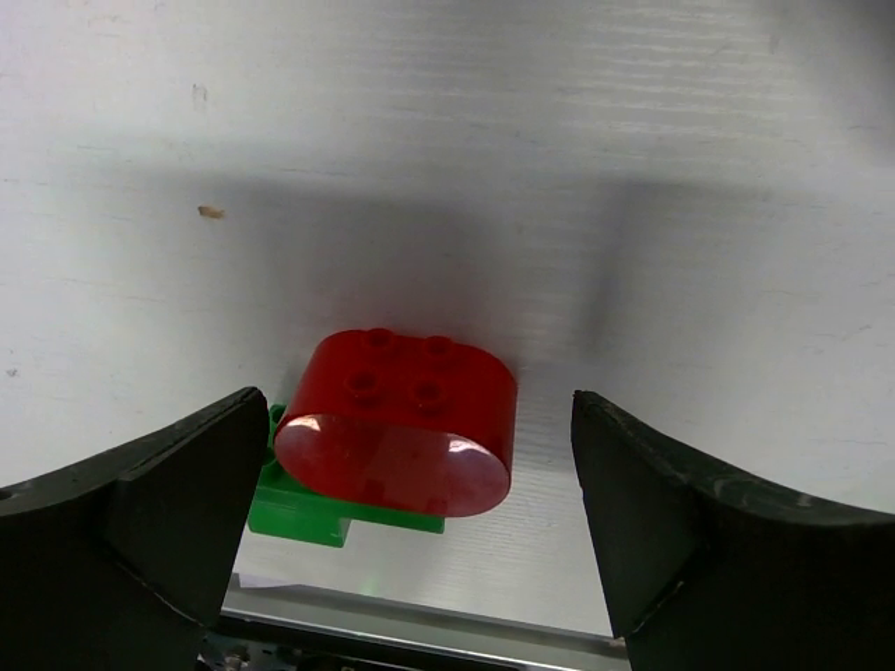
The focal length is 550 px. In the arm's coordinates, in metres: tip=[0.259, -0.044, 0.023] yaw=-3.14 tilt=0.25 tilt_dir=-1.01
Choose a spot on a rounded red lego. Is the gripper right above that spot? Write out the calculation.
Rounded red lego: pixel (399, 422)
Where the gripper would land: (417, 402)
Gap right in the image: about -0.002 m
Gap up in the image: about 0.007 m, after correcting for the viewing angle (in raw pixels, the point is below the landing spot)
Image right, in the arm's axes = (cos(yaw), sin(yaw)) = (cos(-3.14), sin(-3.14)) = (-1.000, -0.002)
Image up, in the arm's axes = (-sin(yaw), cos(yaw)) = (0.002, -1.000)
Move = gap right * image right + gap up * image up = -0.002 * (-1.000, -0.002) + 0.007 * (0.002, -1.000) = (0.002, -0.007) m
Goal = tip + move = (0.259, -0.044) + (0.002, -0.007) = (0.261, -0.051) m
Length of the move = sqrt(0.002^2 + (-0.007)^2) = 0.007 m
Lined up (within 0.02 m)? 0.007 < 0.02, so yes
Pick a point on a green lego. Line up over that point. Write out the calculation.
Green lego: pixel (287, 510)
Where the gripper would land: (417, 402)
Gap right in the image: about -0.039 m
Gap up in the image: about -0.039 m
Image right, in the arm's axes = (cos(yaw), sin(yaw)) = (cos(-3.14), sin(-3.14)) = (-1.000, -0.002)
Image up, in the arm's axes = (-sin(yaw), cos(yaw)) = (0.002, -1.000)
Move = gap right * image right + gap up * image up = -0.039 * (-1.000, -0.002) + (-0.039) * (0.002, -1.000) = (0.039, 0.039) m
Goal = tip + move = (0.259, -0.044) + (0.039, 0.039) = (0.298, -0.005) m
Length of the move = sqrt(0.039^2 + 0.039^2) = 0.055 m
Lined up already (within 0.02 m)? 0.055 >= 0.02, so no
